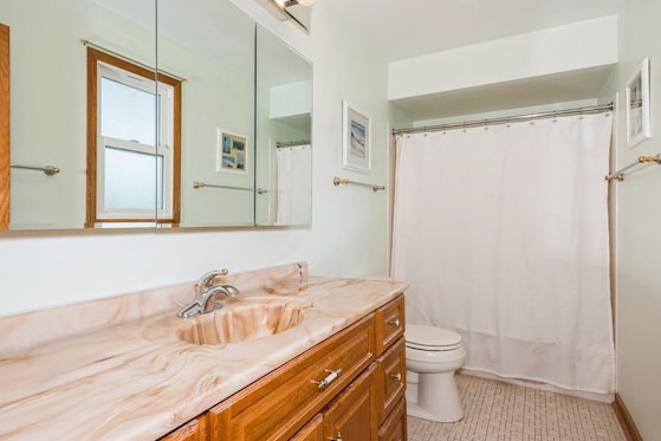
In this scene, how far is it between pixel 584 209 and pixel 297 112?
1895 mm

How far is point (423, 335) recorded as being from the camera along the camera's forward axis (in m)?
2.18

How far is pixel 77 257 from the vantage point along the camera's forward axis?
95cm

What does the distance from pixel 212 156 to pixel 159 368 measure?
2.79ft

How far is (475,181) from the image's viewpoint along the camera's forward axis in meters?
2.65

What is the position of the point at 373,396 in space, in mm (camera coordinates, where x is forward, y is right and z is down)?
(1296, 149, 617)

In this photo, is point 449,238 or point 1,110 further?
point 449,238

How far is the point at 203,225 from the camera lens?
1.31m

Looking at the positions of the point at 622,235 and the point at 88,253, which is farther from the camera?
the point at 622,235

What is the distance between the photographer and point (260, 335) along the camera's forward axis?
1.26 meters

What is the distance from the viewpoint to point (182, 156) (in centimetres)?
124

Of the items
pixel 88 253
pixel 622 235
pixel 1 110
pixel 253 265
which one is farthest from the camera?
pixel 622 235

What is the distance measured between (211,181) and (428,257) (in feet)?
6.21

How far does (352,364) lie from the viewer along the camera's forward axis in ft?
3.83

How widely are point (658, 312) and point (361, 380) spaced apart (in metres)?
1.28

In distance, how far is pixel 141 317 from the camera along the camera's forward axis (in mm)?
1060

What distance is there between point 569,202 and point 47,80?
8.77 feet

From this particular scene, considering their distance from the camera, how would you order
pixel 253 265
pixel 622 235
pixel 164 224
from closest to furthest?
1. pixel 164 224
2. pixel 253 265
3. pixel 622 235

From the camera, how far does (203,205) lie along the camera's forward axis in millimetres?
1321

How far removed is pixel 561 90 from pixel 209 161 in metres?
2.51

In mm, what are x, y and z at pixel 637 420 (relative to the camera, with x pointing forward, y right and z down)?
(1789, 1491, 969)

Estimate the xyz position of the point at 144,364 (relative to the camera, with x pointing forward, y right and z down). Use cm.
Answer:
(72, -36, 28)

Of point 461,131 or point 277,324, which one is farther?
point 461,131
